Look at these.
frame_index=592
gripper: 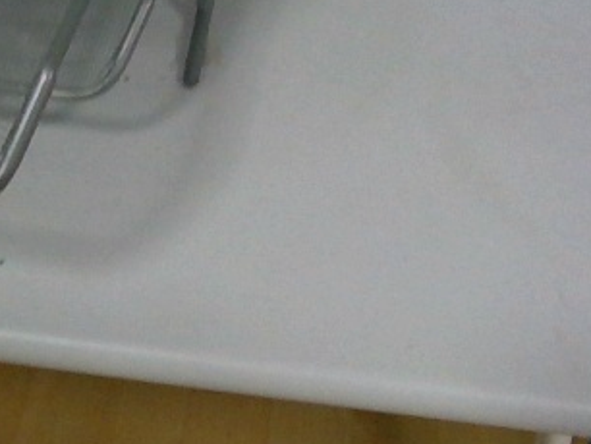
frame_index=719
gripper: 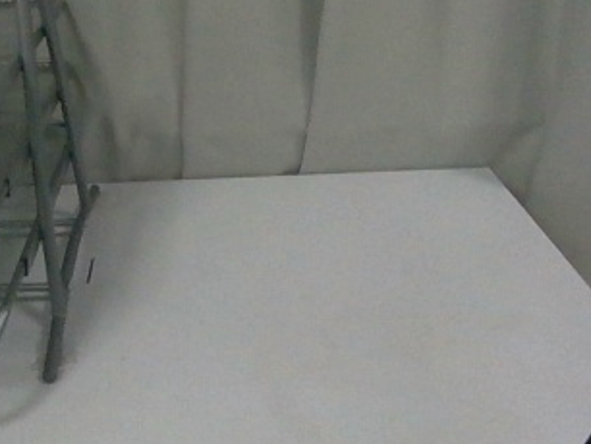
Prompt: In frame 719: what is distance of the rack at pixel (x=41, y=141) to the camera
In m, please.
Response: About 0.499 meters.

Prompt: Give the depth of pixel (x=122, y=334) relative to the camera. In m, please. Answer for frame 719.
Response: It's roughly 0.538 meters from the lens.

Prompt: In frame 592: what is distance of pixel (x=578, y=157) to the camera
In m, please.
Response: Approximately 0.430 meters.

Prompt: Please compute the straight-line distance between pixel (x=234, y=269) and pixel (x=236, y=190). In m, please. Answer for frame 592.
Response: I'd say 0.050 meters.

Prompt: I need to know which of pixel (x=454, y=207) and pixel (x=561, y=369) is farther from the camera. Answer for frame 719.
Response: The more distant is pixel (x=454, y=207).

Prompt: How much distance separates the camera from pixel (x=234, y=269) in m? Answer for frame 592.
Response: I'd say 0.367 meters.

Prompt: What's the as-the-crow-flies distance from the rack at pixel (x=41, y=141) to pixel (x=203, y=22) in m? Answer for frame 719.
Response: My estimate is 0.223 meters.

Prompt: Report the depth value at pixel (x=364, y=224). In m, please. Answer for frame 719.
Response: 0.692 meters, roughly.

